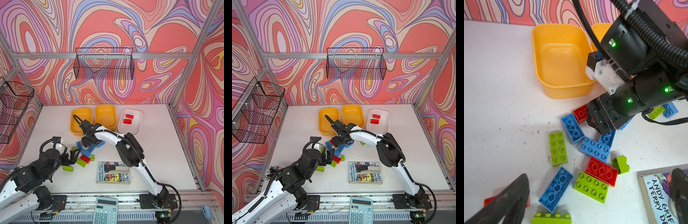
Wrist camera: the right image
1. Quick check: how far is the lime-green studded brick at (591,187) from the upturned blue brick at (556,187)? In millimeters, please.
67
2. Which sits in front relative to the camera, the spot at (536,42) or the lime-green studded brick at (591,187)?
lime-green studded brick at (591,187)
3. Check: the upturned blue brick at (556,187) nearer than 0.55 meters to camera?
Yes.
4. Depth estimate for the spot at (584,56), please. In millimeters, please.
419
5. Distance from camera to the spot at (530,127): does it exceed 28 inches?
No.
